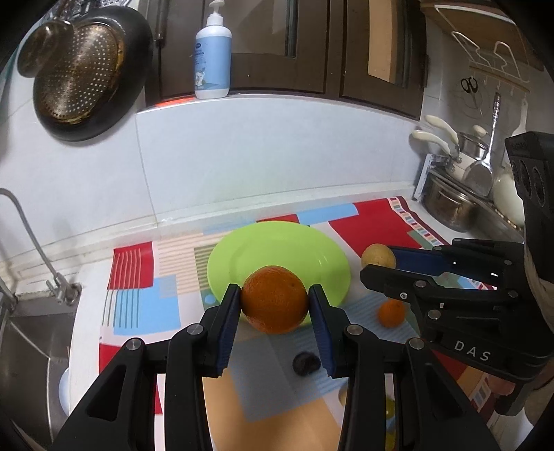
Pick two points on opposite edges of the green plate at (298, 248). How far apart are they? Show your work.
Real size: about 22.0 cm
Opposite edges: (208, 259), (348, 265)
Size in pixels = sqrt((348 - 208)^2 + (265 - 259)^2) = 140 px
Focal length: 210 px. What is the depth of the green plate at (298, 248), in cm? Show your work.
Distance = focal length * real size / size in pixels = 210 * 22.0 / 140 = 33.0 cm
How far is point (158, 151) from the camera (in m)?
0.284
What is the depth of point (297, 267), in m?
0.333
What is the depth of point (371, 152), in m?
0.442
